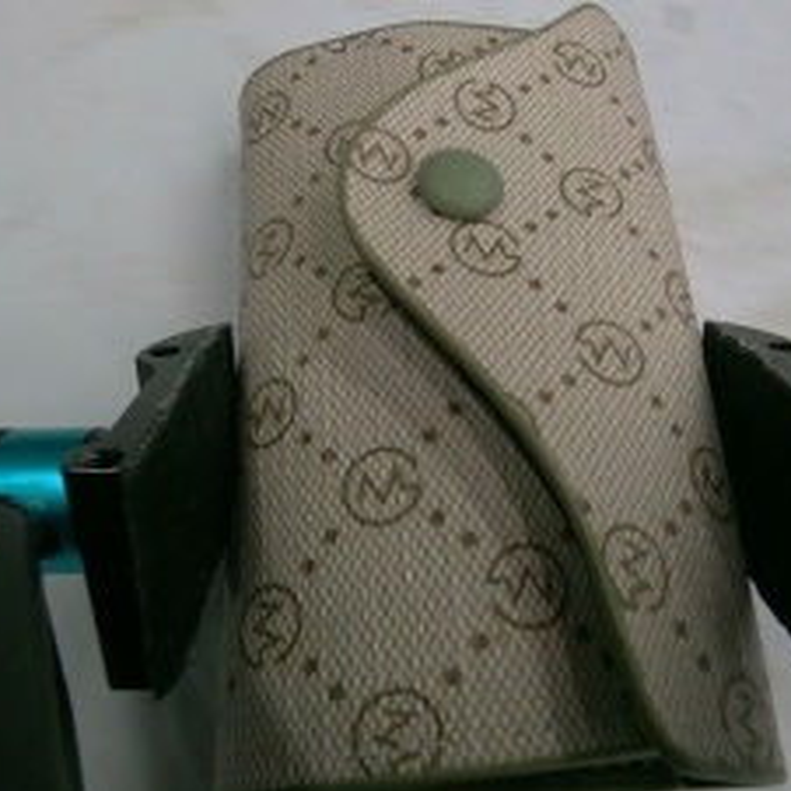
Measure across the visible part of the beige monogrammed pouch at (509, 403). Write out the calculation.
Real size: about 5.1 cm
Edge pixels: (245, 414), (706, 395)
Size in pixels = sqrt((706 - 245)^2 + (414 - 395)^2) = 461 px
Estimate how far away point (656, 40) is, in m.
0.15
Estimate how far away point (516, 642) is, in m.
0.07
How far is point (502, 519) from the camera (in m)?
0.07
